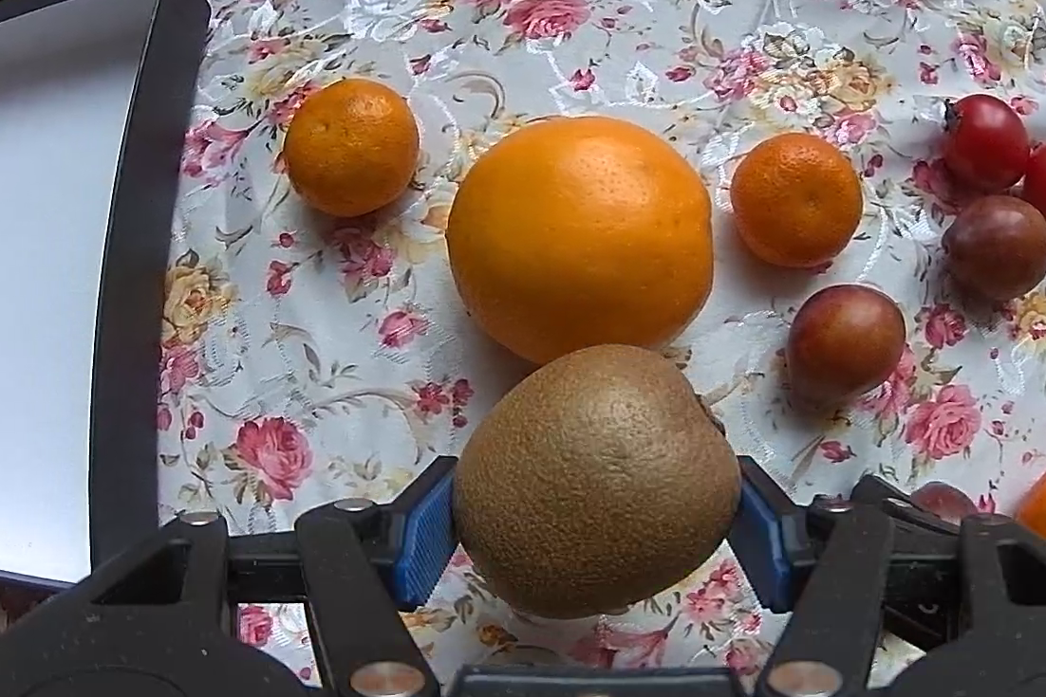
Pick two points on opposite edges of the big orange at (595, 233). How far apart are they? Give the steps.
True size ≈ 6.6 cm
Opposite edges: (448, 257), (711, 216)
Apparent size = √((711 − 448)² + (257 − 216)²) = 266 px
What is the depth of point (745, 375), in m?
0.212
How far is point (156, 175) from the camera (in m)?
0.197
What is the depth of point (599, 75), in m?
0.238
